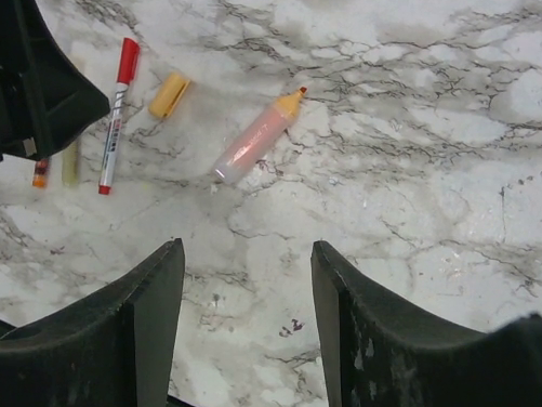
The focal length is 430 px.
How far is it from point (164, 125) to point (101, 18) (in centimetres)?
12.3

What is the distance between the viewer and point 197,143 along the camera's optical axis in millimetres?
369

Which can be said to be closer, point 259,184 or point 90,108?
point 90,108

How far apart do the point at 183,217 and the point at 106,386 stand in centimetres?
29.2

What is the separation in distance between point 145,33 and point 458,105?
281 mm

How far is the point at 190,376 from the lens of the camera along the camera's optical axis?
13.94 inches

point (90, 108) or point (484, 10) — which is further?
point (484, 10)

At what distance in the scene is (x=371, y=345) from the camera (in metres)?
0.07

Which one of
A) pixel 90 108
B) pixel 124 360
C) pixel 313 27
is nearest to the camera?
pixel 124 360

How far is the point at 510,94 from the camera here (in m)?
0.34

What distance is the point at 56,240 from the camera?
0.38 metres

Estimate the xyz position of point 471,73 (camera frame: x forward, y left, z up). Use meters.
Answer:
(0.348, -0.165, 0.107)

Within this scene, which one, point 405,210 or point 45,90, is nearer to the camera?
point 45,90

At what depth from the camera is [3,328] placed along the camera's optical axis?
0.38m

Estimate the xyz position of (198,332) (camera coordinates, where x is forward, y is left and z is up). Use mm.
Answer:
(356, 61, -108)

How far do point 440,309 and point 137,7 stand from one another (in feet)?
1.22

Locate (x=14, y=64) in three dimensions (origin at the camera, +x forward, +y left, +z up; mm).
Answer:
(211, 131, 71)

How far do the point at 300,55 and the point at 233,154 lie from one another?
0.10 m

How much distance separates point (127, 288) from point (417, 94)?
31.4 centimetres

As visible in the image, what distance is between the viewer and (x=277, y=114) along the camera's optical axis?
0.35m

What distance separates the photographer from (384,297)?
3.73 inches

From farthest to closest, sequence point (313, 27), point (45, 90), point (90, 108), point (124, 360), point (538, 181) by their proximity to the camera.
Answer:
point (313, 27)
point (538, 181)
point (90, 108)
point (45, 90)
point (124, 360)

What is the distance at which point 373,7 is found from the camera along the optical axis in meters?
0.36
